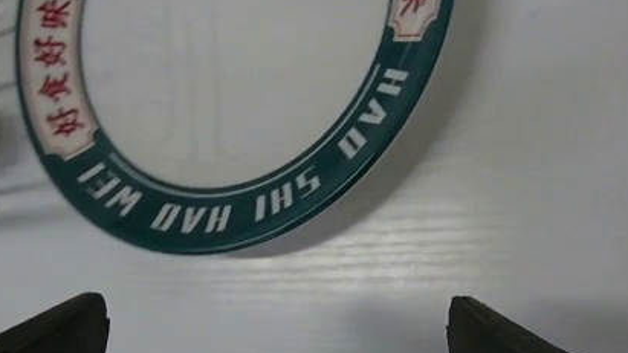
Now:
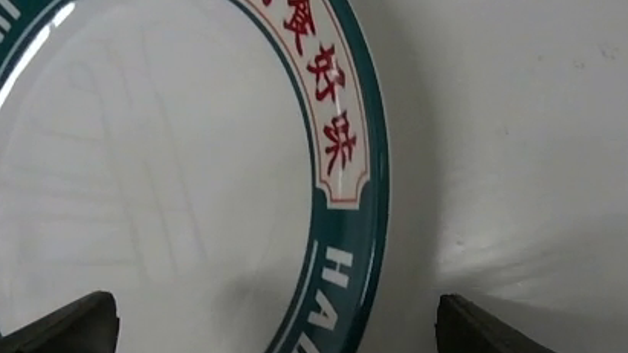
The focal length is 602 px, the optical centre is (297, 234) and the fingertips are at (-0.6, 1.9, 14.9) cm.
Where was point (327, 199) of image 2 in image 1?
[395, 34]
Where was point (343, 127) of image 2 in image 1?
out of view
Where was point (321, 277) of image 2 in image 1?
[377, 90]
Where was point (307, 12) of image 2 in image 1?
out of view
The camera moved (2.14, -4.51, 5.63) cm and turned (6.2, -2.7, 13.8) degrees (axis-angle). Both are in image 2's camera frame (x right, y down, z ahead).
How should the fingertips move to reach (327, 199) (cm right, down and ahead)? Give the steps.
In image 1: (395, 34)
Lens distortion: small
With the camera's turn undone = (395, 34) rotated by (-6.2, 2.7, -13.8) degrees = (379, 82)
Parallax in y = 82 - 199 = -117 px
Pixels from centre = 82 - 234 = -152 px
Depth = (focal length × move down - pixels from centre × move ahead) / parallax = (602 × (-4.51) - (-152) × 5.63) / (-117) = (-2715.02 - (-855.76)) / (-117) = -1859.26 / (-117) = 15.9 cm
Right of the camera = (x - centre x) × depth / focal length = (327 - 297) × 15.9 / 602 = 0.8 cm
Down from the camera = (y - centre y) × depth / focal length = (199 - 234) × 15.9 / 602 = -0.9 cm
From the fingertips = (right, down, depth) - fingertips = (0.8, -0.9, 15.9) - (-0.6, 1.9, 14.9) = (1.4, -2.8, 1.0) cm
Between the fingers? no
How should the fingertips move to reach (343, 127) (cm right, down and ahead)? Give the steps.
In image 1: out of view, so can't triangulate
Depth by eye ≈ 15.0 cm
Right of the camera = (x - centre x) × depth / focal length = (343 - 297) × 15.0 / 602 = 1.1 cm
Down from the camera = (y - centre y) × depth / focal length = (127 - 234) × 15.0 / 602 = -2.7 cm
From the fingertips = (right, down, depth) - fingertips = (1.1, -2.7, 15.0) - (-0.6, 1.9, 14.9) = (1.7, -4.6, 0.1) cm
Between the fingers? no
